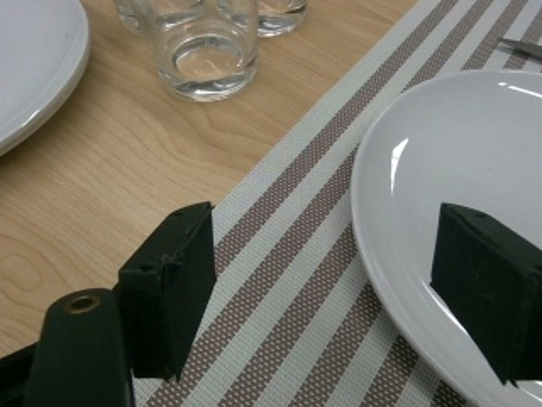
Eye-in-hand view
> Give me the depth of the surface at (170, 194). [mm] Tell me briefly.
The surface at (170, 194) sits about 195 mm away.
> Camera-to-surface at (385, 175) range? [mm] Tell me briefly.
187 mm from the camera.
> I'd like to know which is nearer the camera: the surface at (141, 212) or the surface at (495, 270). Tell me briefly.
The nearer one is the surface at (495, 270).
